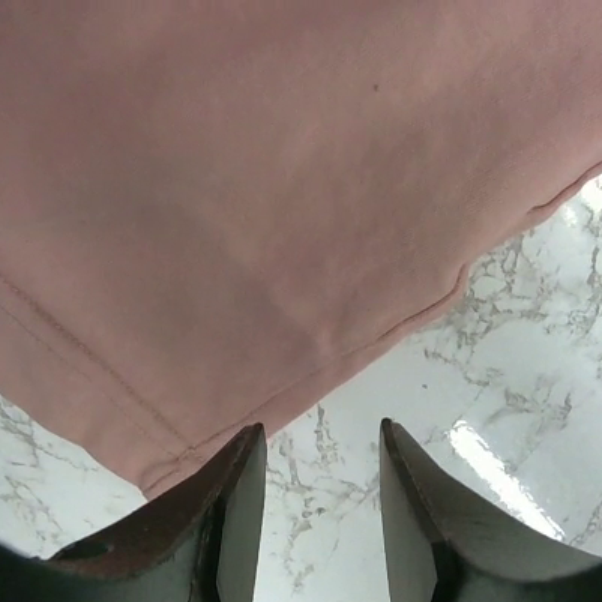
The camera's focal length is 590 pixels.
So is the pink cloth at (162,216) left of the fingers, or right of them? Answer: left
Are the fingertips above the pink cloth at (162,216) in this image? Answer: no
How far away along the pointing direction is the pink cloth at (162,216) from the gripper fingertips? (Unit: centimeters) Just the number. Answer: 4.5
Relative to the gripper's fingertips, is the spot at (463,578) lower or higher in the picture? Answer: lower
